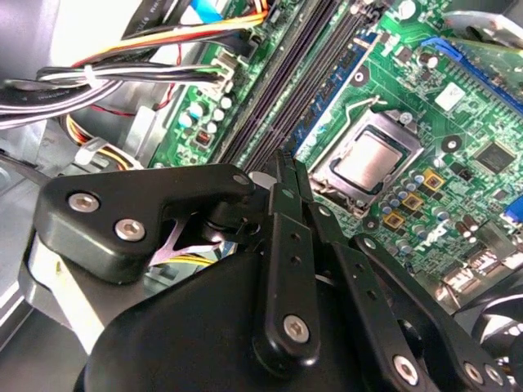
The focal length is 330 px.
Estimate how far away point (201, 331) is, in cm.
6.4
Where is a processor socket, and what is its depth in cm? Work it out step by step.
Location: (373, 151)
Endpoints: (329, 197), (400, 122)
Apparent size = √((400 - 329)² + (197 - 122)²) = 103 px
Actual size ≈ 6.5 cm
Distance = focal length × actual size / apparent size = 330 × 6.5 / 103 = 20.8 cm
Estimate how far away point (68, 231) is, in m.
0.069
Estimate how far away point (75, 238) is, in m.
0.069
